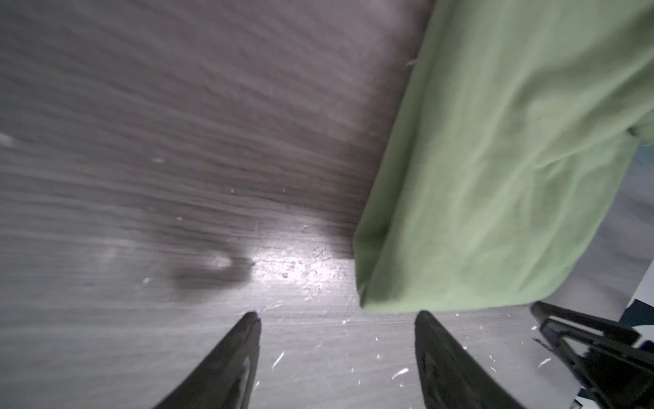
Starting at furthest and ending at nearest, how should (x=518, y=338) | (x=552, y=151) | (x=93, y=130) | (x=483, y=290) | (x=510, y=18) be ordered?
(x=518, y=338) > (x=483, y=290) > (x=552, y=151) > (x=510, y=18) > (x=93, y=130)

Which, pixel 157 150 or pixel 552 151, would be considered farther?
pixel 552 151

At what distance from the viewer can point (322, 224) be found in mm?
116

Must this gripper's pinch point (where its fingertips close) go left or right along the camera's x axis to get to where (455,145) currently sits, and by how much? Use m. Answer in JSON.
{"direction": "right", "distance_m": 0.058}

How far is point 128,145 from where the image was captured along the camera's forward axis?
0.08 meters

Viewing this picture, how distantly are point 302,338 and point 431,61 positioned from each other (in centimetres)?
14.8

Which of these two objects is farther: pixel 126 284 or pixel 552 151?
pixel 552 151

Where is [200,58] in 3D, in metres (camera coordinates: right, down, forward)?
(-0.044, -0.045, 0.078)

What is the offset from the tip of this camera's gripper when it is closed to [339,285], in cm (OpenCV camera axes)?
(0.6, -0.4, 3.8)

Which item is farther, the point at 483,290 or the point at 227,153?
the point at 483,290

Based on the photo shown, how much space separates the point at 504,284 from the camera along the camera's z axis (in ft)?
0.54

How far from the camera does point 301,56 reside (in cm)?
9.0

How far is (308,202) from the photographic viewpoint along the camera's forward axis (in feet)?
0.36

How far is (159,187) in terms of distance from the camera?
0.08 meters

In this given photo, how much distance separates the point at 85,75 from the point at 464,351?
0.14 metres

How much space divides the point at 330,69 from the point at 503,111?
0.08 m

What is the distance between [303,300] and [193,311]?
52mm

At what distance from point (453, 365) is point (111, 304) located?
122 millimetres

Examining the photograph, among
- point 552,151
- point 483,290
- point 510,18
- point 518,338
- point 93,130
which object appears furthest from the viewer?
point 518,338

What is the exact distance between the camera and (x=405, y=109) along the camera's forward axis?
0.351 ft

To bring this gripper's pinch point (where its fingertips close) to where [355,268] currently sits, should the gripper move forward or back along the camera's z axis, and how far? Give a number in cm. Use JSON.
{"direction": "forward", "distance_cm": 3.1}

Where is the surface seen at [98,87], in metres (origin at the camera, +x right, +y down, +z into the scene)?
(-0.071, -0.032, 0.070)

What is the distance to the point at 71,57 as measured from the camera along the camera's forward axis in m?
0.07

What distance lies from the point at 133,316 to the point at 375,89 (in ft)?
0.45

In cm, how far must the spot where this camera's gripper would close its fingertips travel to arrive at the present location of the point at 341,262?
3.9

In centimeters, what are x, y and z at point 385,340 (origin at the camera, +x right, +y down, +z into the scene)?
(3.9, 9.4, 16.3)

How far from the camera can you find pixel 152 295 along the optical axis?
0.305 feet
